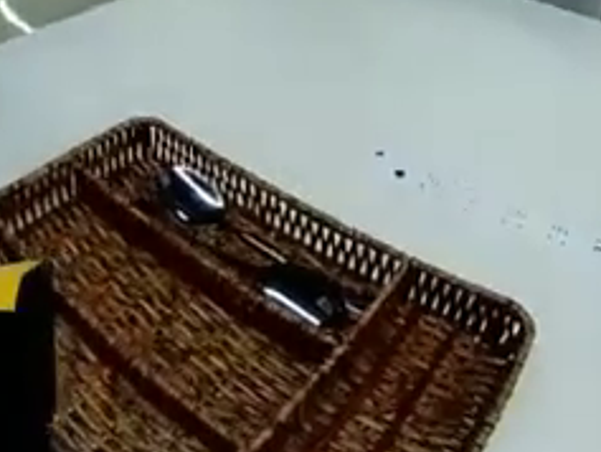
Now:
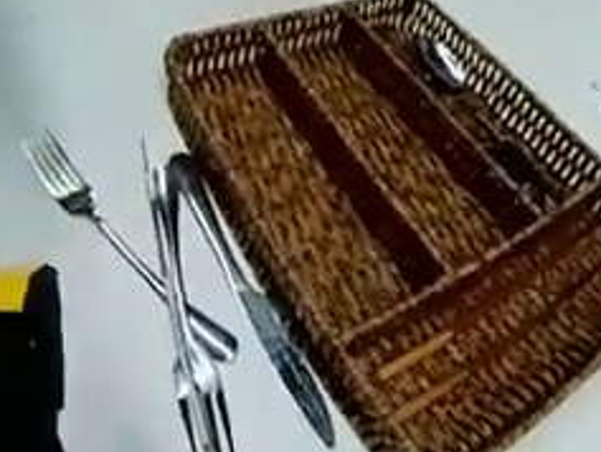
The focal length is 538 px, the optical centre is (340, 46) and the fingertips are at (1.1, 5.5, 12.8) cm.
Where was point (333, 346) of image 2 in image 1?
out of view
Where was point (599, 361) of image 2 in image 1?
out of view
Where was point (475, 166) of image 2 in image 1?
[248, 304]
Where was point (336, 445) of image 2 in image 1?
out of view
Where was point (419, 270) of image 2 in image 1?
[218, 441]
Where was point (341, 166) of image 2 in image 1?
[100, 348]
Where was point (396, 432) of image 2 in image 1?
out of view
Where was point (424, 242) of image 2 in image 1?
[203, 415]
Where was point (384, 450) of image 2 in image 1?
out of view
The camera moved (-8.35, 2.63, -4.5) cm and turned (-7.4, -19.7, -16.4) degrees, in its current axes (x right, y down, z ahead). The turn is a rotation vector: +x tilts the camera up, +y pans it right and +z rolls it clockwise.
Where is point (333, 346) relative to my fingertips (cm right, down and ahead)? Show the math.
In image 1: out of view, so can't triangulate
Depth by eye ≈ 23.9 cm
Right of the camera ≈ -0.3 cm
Down from the camera ≈ 15.0 cm
Offset = (right, down, depth) - fingertips = (-0.3, 15.0, 23.9) - (1.1, 5.5, 12.8) = (-1.4, 9.5, 11.1) cm
Would closing now pinch that exact spot? no
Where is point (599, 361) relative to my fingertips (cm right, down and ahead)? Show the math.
In image 1: out of view, so can't triangulate
Depth by eye ≈ 23.9 cm
Right of the camera ≈ 14.7 cm
Down from the camera ≈ 17.8 cm
Offset = (right, down, depth) - fingertips = (14.7, 17.8, 23.9) - (1.1, 5.5, 12.8) = (13.6, 12.3, 11.1) cm
Would closing now pinch that exact spot? no
